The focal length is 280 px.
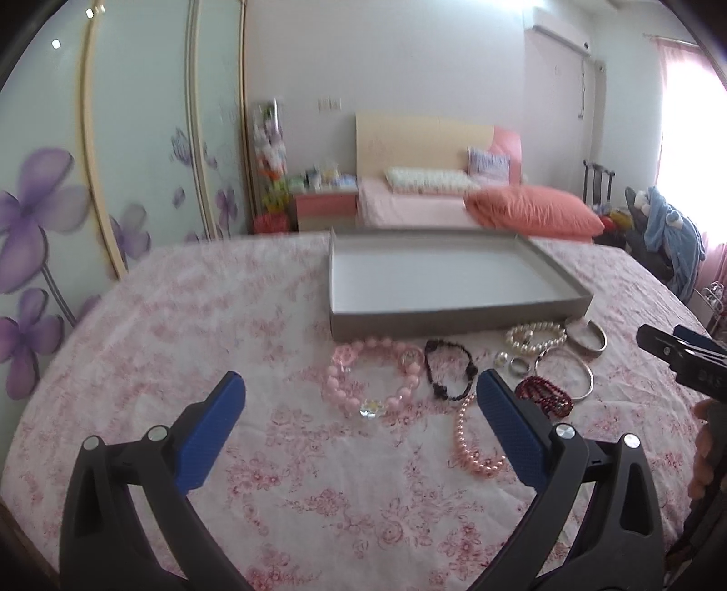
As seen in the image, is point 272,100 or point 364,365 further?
point 272,100

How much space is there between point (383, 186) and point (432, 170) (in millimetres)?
491

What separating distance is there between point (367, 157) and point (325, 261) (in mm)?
1913

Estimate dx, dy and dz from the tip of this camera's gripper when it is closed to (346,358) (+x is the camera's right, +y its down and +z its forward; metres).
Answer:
(-0.014, 0.020, 0.111)

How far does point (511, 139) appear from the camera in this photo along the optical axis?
194.5 cm

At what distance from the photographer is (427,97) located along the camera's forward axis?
179.8 cm

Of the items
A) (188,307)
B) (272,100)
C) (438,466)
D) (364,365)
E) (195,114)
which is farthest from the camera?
(272,100)

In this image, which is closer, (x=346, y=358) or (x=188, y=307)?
(x=346, y=358)

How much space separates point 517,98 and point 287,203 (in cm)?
227.4

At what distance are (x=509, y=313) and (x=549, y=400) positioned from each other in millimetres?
102

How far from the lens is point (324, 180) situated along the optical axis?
1967 millimetres

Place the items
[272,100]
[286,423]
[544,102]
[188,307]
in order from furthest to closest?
[544,102], [272,100], [188,307], [286,423]

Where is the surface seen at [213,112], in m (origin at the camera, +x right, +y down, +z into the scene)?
(-0.907, -1.123, 1.243)

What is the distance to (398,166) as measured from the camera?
2.057 metres

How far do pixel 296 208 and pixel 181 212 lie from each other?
101.6cm

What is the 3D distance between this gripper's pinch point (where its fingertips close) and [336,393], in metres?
0.091

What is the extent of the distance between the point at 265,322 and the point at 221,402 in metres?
0.208

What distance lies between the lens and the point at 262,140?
5.656 feet

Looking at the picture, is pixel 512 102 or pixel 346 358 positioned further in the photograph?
pixel 512 102

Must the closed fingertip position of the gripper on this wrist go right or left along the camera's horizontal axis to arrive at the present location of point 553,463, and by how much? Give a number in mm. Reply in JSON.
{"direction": "right", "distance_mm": 52}

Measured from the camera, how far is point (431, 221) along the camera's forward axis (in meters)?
1.401

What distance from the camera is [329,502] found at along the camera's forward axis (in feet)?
0.459

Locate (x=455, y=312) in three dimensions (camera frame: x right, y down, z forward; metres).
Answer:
(0.086, 0.015, 0.250)

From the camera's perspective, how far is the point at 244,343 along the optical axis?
0.847ft

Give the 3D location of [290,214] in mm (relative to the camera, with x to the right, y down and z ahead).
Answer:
(-555, -633, 2048)

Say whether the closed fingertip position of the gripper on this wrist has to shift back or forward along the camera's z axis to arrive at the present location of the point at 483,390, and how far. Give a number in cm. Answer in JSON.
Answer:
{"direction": "back", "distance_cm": 3.0}

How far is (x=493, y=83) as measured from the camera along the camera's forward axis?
1697mm
